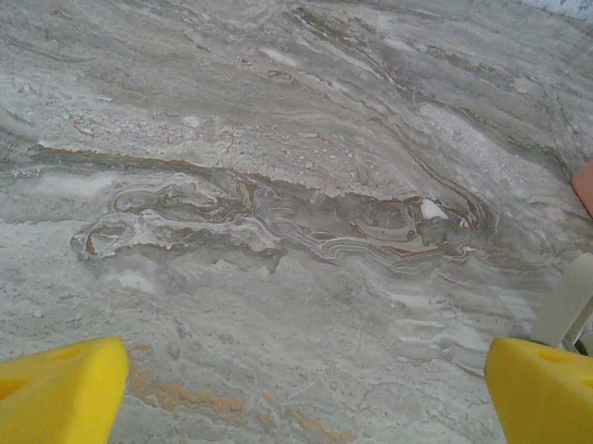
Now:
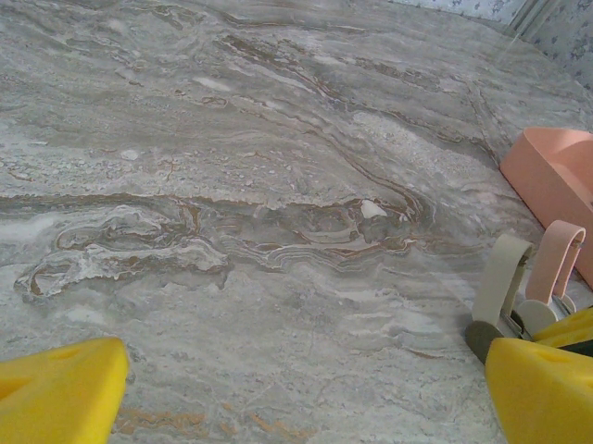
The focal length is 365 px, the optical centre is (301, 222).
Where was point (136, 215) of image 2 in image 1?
[193, 185]
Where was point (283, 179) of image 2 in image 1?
[343, 166]
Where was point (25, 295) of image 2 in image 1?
[80, 253]
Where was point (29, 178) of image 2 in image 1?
[92, 133]
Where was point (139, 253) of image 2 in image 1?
[193, 225]
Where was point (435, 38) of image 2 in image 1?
[513, 32]
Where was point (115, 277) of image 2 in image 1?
[167, 246]
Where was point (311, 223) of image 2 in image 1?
[369, 216]
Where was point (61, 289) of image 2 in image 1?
[115, 252]
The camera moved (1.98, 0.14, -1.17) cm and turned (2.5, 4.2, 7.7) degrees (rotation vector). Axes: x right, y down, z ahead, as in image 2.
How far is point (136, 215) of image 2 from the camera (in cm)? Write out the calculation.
Same point in image 1: (193, 185)
Lens distortion: small
Corrected for the turn = (193, 185) rotated by (-2.5, -4.2, -7.7) degrees = (161, 217)
Parallax in x = 161 - 136 = 25 px
Pixels from centre = 161 - 301 = -140 px
Depth = (focal length * move right - pixels from centre * move ahead) / parallax = (365 * 1.98 - (-140) * (-1.17)) / 25 = (722.7 - 163.8) / 25 = 558.9 / 25 = 22.4 cm
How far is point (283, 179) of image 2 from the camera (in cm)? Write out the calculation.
Same point in image 1: (343, 166)
Lens distortion: small
Corrected for the turn = (343, 166) rotated by (-2.5, -4.2, -7.7) degrees = (309, 179)
Parallax in x = 309 - 283 = 26 px
Pixels from centre = 309 - 301 = 8 px
Depth = (focal length * move right - pixels from centre * move ahead) / parallax = (365 * 1.98 - 8 * (-1.17)) / 26 = (722.7 - (-9.36)) / 26 = 732.06 / 26 = 28.2 cm
